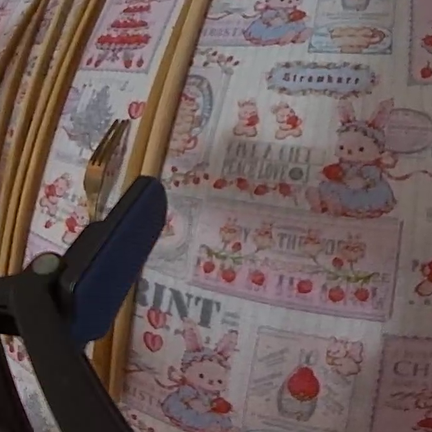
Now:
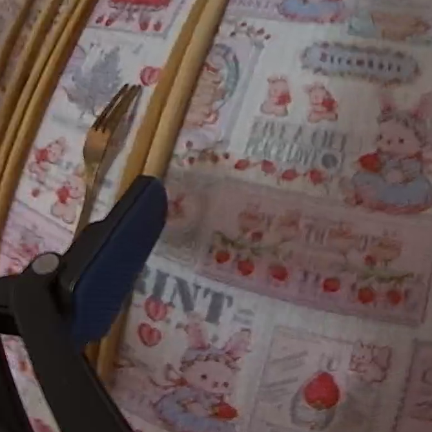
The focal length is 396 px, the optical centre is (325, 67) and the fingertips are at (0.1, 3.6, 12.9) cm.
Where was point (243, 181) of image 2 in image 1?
[222, 198]
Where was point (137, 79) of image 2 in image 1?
[126, 113]
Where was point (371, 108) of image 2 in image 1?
[332, 120]
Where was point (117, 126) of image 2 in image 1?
[111, 157]
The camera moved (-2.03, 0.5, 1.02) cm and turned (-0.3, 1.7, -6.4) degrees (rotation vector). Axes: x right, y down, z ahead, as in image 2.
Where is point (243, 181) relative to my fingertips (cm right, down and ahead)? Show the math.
Same point in image 1: (222, 198)
Lens distortion: too large to triangulate
Estimated depth ≈ 12.7 cm
Right of the camera ≈ -2.7 cm
Down from the camera ≈ 3.8 cm
From the fingertips = (right, down, depth) - fingertips = (-2.7, 3.8, 12.7) - (0.1, 3.6, 12.9) = (-2.8, 0.2, -0.2) cm
Between the fingers? maybe
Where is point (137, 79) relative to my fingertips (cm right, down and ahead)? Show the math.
Same point in image 1: (126, 113)
Lens distortion: too large to triangulate
Estimated depth ≈ 15.4 cm
Right of the camera ≈ -7.9 cm
Down from the camera ≈ 0.5 cm
From the fingertips = (right, down, depth) - fingertips = (-7.9, 0.5, 15.4) - (0.1, 3.6, 12.9) = (-8.0, -3.1, 2.5) cm
Between the fingers? no
